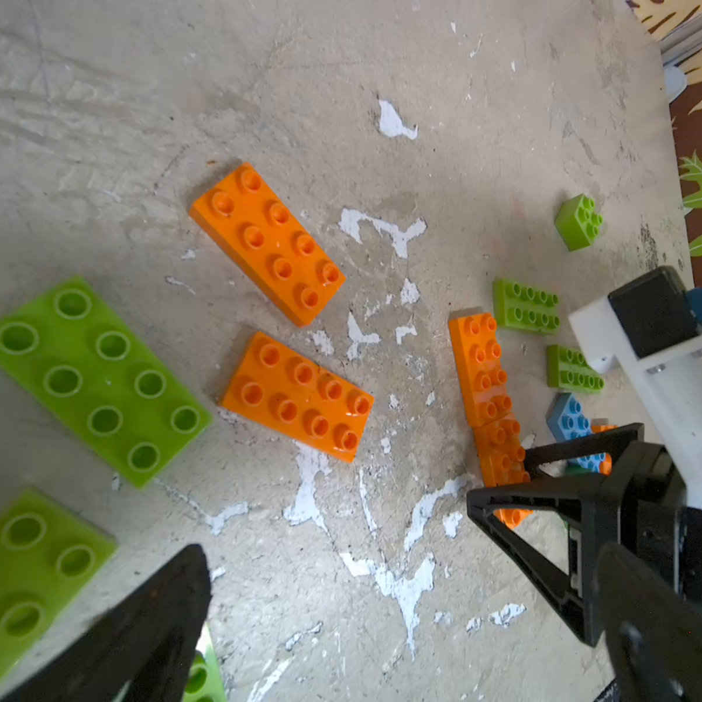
fingertip-to-lime square brick at column 66, row 347 lateral offset (centimeters; use signs: + is right): -10.7
jaw tips to the lime square brick at column 66, row 347 forward along the gripper's pointing direction (centimeters): 4.8
fingers-to-lime square brick at column 66, row 347 vertical offset, gripper frame (centimeters; count up as positive): 3.2
